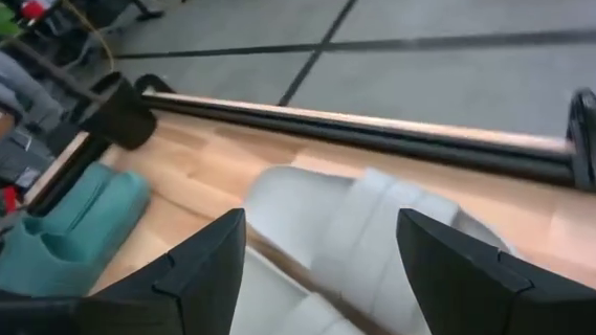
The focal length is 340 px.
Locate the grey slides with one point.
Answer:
(346, 229)

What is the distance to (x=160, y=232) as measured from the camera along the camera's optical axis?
443mm

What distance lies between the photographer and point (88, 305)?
1.50 inches

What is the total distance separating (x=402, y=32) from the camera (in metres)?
1.828

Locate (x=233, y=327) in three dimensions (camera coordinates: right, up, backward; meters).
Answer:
(-0.055, -0.135, -0.290)

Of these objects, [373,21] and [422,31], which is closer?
[422,31]

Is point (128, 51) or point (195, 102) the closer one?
point (195, 102)

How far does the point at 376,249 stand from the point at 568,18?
1666 millimetres

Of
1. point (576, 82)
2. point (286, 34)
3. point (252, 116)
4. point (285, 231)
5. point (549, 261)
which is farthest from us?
point (286, 34)

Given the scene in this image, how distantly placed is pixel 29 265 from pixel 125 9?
4.954 meters

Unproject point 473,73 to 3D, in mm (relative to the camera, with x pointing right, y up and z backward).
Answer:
(749, 399, -1442)

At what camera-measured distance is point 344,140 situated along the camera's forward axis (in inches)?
14.56

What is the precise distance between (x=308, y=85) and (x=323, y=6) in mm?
833

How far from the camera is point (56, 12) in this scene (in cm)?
378.4

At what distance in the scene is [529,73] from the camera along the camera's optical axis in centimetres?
131.2

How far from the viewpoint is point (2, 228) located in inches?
23.47

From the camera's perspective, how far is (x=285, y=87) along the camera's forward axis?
2.076 meters

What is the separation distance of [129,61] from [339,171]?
416.6 centimetres
